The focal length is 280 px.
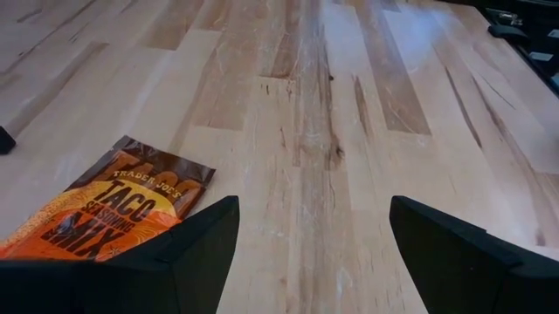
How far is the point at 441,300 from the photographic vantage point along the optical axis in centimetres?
7.5

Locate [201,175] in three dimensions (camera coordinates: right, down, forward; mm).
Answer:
(-58, 11, 204)

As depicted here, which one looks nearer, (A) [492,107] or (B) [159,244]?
(B) [159,244]

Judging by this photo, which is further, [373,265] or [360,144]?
[360,144]

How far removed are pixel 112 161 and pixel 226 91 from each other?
0.12m

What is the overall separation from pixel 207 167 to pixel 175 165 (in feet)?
0.08

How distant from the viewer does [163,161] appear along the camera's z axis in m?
0.21

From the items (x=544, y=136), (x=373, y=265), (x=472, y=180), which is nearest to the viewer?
(x=373, y=265)

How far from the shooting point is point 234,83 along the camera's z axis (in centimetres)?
28.0

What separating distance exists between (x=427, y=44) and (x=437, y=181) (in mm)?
248

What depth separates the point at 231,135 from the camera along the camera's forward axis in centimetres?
23.5

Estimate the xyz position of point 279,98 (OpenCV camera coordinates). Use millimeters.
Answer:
(-2, -59, 274)

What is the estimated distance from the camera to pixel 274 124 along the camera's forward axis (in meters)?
0.25

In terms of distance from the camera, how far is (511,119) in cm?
29.8

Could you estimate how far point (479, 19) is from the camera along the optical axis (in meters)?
0.47

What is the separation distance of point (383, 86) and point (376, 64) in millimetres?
44

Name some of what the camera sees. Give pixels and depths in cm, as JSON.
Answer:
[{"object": "packet", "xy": [114, 214], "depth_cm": 16.7}]

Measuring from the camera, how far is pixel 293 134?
0.24 m
